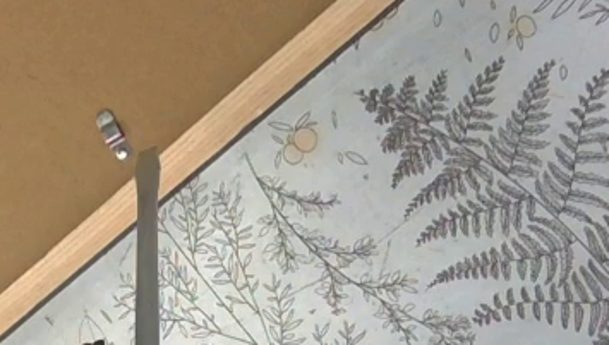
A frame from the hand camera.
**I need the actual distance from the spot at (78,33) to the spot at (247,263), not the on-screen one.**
about 12.1 centimetres

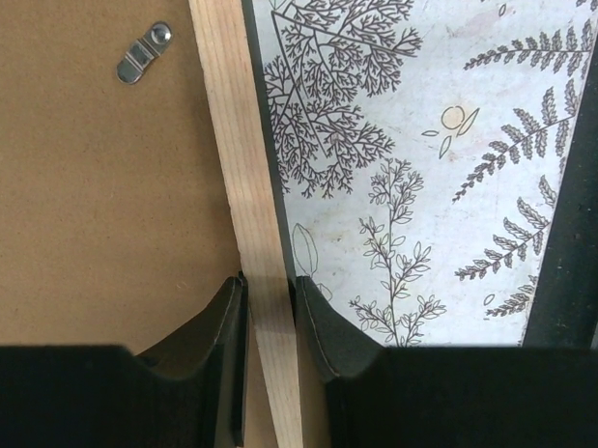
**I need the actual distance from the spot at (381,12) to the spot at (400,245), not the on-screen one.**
about 7.8 centimetres

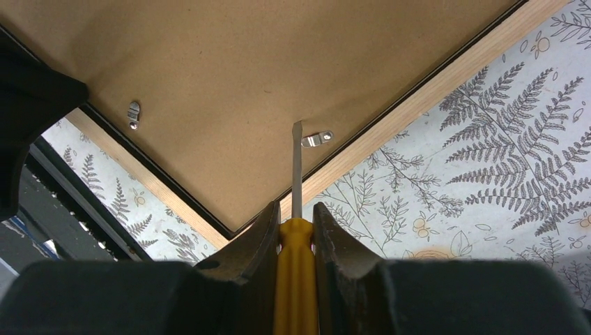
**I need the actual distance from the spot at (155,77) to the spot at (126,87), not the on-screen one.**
about 2.6 centimetres

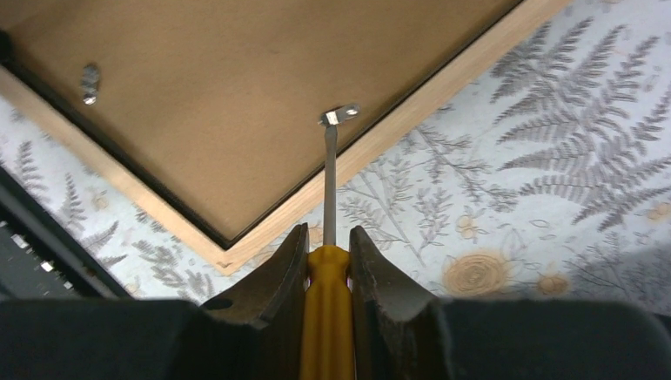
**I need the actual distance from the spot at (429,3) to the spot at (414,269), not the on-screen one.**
about 17.0 centimetres

